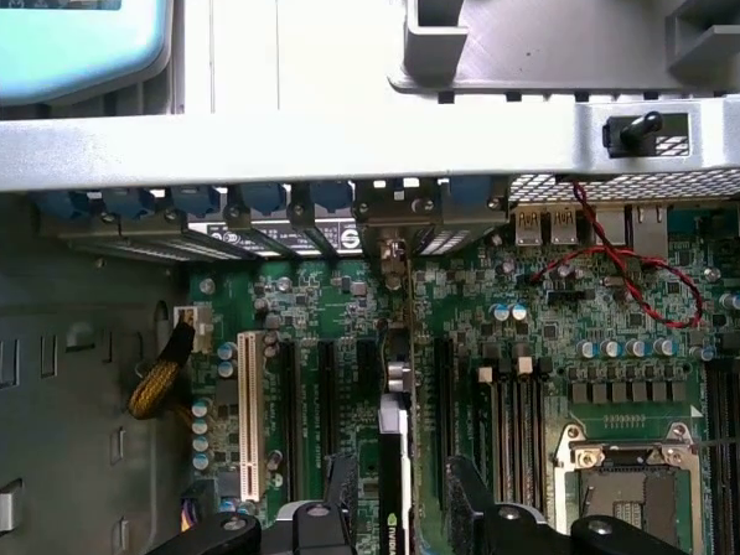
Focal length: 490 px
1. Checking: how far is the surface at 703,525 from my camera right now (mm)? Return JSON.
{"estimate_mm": 254}
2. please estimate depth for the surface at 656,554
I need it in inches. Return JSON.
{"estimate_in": 3}
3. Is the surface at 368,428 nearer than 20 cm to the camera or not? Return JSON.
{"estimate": false}
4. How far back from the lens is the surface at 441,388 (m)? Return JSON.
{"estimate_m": 0.25}
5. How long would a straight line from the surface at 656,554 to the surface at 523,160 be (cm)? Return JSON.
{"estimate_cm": 8}
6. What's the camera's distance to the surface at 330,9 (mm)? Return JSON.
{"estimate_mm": 292}
